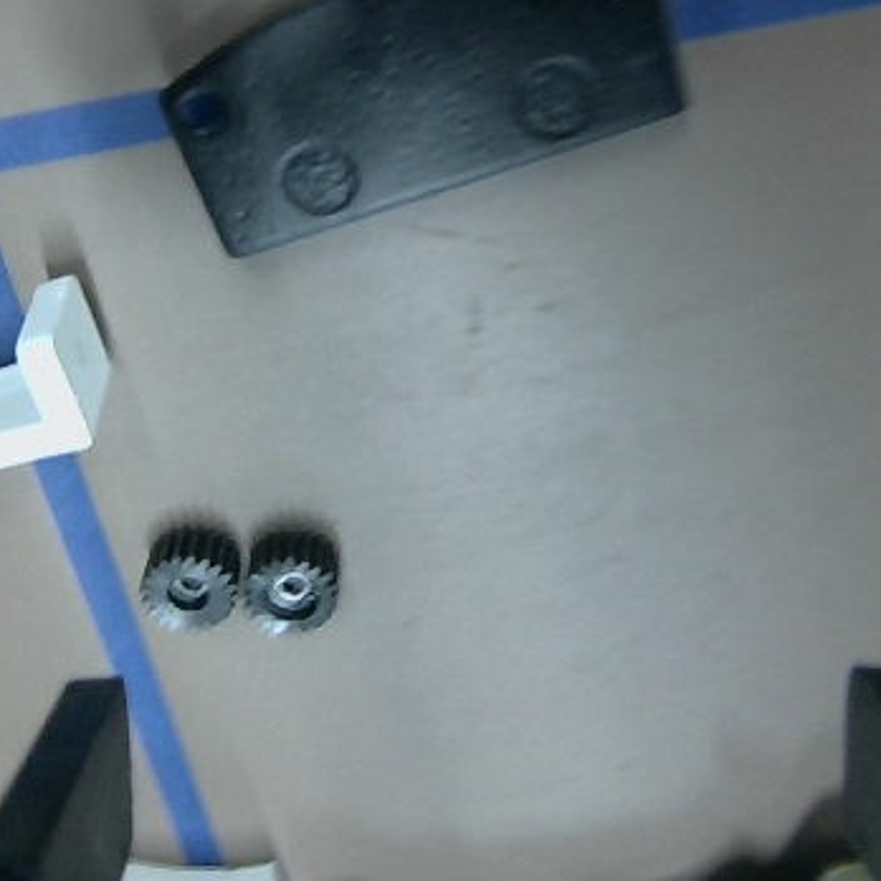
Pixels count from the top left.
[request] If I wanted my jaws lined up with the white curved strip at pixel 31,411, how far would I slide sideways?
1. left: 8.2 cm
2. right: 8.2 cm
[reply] 1
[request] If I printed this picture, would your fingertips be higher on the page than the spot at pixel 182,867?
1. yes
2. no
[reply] 1
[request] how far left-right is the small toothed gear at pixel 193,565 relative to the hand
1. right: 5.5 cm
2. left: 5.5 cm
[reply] 2
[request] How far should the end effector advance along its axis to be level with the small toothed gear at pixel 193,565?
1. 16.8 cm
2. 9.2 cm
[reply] 2
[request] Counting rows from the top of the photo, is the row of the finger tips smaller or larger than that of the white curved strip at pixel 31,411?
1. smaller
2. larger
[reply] 2
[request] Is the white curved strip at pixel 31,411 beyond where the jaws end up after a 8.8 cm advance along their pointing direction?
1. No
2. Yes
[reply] 1
